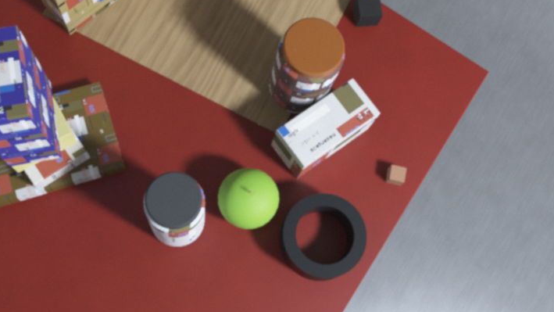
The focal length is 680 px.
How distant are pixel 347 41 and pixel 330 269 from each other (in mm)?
343

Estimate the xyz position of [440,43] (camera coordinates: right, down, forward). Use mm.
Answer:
(244, -168, 1023)

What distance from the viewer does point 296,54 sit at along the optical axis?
83.4 cm

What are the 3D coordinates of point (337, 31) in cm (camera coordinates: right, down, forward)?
(7.6, -15.4, 84.8)

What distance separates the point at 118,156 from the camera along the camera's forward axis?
0.91 meters

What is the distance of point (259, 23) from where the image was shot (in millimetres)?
998

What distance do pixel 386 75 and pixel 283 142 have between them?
0.21m

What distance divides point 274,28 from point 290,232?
310 millimetres

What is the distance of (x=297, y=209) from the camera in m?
0.89

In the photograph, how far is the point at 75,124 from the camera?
0.91m

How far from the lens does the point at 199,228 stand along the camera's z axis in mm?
858

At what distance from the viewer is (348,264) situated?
2.869 ft

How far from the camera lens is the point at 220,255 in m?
0.91

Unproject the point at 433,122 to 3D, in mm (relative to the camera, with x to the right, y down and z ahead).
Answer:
(226, -49, 989)

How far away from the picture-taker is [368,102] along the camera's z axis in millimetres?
908

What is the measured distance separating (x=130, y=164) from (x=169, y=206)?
18.0cm
